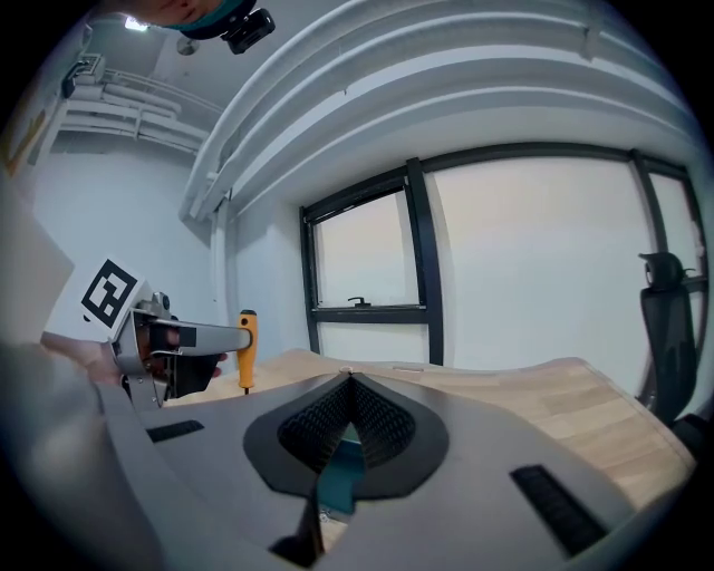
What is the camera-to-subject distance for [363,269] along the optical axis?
1.06 metres

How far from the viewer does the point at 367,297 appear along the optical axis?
1.05 metres

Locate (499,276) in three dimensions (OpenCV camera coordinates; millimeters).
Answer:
(705, -51, 696)

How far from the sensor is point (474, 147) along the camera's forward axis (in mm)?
645

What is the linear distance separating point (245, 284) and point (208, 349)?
135.2 centimetres

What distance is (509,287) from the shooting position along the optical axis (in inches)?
26.42

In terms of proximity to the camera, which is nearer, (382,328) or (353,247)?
(382,328)

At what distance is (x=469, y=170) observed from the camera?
28.42 inches

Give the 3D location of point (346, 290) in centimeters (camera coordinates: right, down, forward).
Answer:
(-7.4, 2.8, 112.6)

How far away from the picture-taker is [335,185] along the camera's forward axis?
1013 mm

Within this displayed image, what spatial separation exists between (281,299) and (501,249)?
1.29 meters

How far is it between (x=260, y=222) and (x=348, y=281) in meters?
0.80

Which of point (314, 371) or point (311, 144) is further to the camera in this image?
point (311, 144)

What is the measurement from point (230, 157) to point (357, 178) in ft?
2.77

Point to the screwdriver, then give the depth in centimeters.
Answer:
(247, 352), 17.2 centimeters

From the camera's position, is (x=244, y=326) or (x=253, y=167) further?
(x=253, y=167)

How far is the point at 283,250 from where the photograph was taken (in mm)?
1084

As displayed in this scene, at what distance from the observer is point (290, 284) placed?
1110mm
